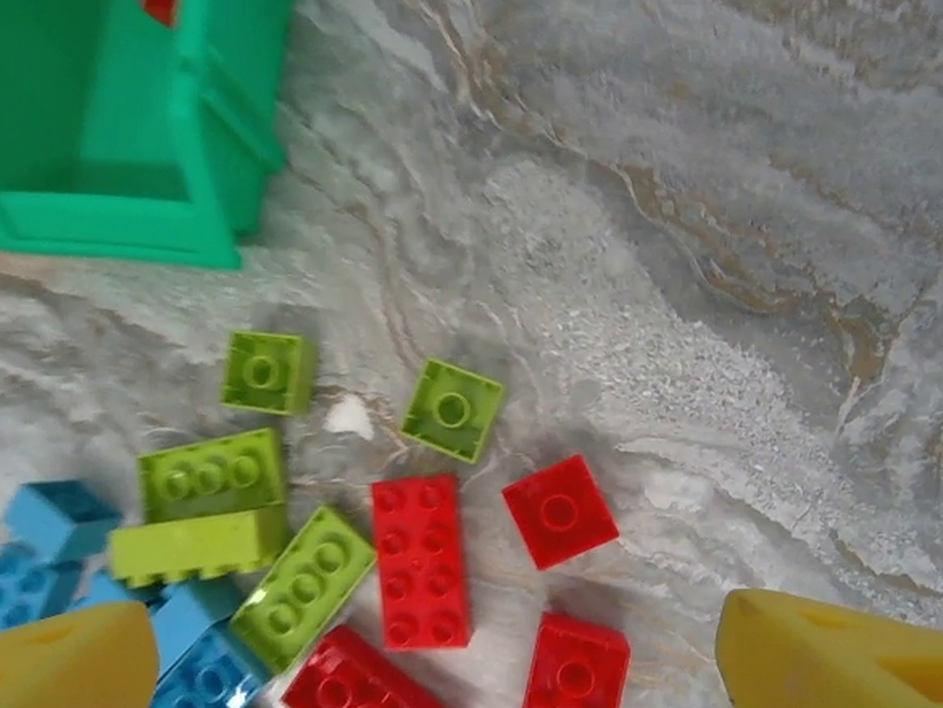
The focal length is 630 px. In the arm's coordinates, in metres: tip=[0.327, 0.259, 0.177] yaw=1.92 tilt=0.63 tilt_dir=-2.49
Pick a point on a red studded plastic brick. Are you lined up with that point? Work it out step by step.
Red studded plastic brick: pixel (418, 539)
Going straight down, the gripper lands at: (518, 543)
Offset right in the picture ≈ -0.038 m
Offset up in the picture ≈ 0.001 m
Picture right, in the arm's axes = (cos(yaw), sin(yaw)) = (cos(1.92), sin(1.92)) = (-0.342, 0.940)
Picture up, in the arm's axes = (-sin(yaw), cos(yaw)) = (-0.940, -0.342)
Move = offset right × picture right + offset up × picture up = -0.038 × (-0.342, 0.940) + 0.001 × (-0.940, -0.342) = (0.012, -0.036) m
Target = tip + move = (0.327, 0.259) + (0.012, -0.036) = (0.339, 0.223) m
Length of the move = √(0.012² + (-0.036)²) = 0.038 m
Lined up (within 0.02 m)? 0.038 ≥ 0.02, so no
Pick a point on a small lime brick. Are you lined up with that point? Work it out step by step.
Small lime brick: pixel (453, 407)
Going straight down, the gripper lands at: (518, 543)
Offset right in the picture ≈ -0.023 m
Offset up in the picture ≈ 0.051 m
Picture right, in the arm's axes = (cos(yaw), sin(yaw)) = (cos(1.92), sin(1.92)) = (-0.342, 0.940)
Picture up, in the arm's axes = (-sin(yaw), cos(yaw)) = (-0.940, -0.342)
Move = offset right × picture right + offset up × picture up = -0.023 × (-0.342, 0.940) + 0.051 × (-0.940, -0.342) = (-0.040, -0.039) m
Target = tip + move = (0.327, 0.259) + (-0.040, -0.039) = (0.287, 0.220) m
Length of the move = √((-0.040)² + (-0.039)²) = 0.056 m
Lined up (within 0.02 m)? 0.056 ≥ 0.02, so no
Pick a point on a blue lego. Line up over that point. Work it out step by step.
Blue lego: pixel (57, 516)
Going straight down, the gripper lands at: (518, 543)
Offset right in the picture ≈ -0.186 m
Offset up in the picture ≈ 0.011 m
Picture right, in the arm's axes = (cos(yaw), sin(yaw)) = (cos(1.92), sin(1.92)) = (-0.342, 0.940)
Picture up, in the arm's axes = (-sin(yaw), cos(yaw)) = (-0.940, -0.342)
Move = offset right × picture right + offset up × picture up = -0.186 × (-0.342, 0.940) + 0.011 × (-0.940, -0.342) = (0.053, -0.179) m
Target = tip + move = (0.327, 0.259) + (0.053, -0.179) = (0.380, 0.080) m
Length of the move = √(0.053² + (-0.179)²) = 0.187 m
Already lined up (within 0.02 m)? 0.187 ≥ 0.02, so no
